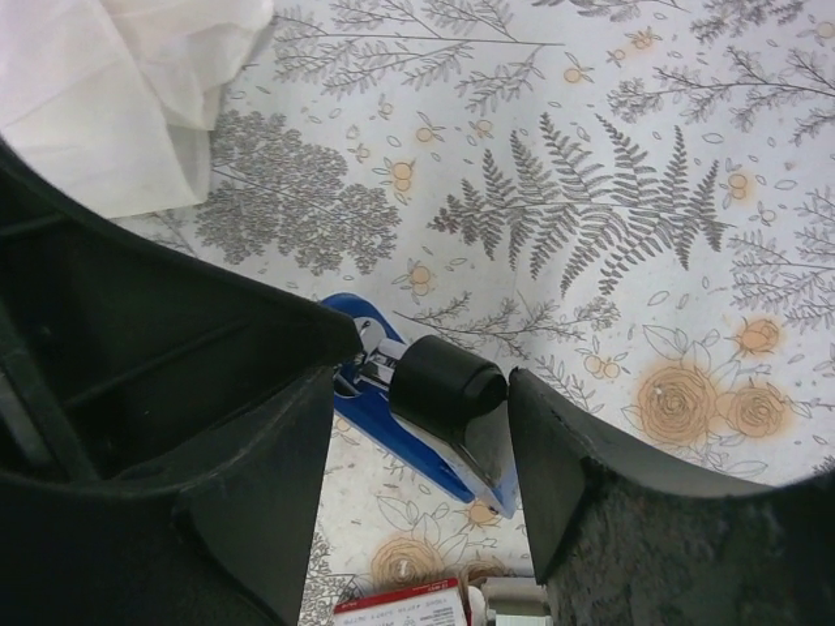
The TCP must translate sideways to align with the white cloth seen at (111, 84), by 17 centimeters to the left.
Projected onto the approach axis, the distance from the fingertips to the white cloth seen at (111, 84) comes to 19 centimeters.
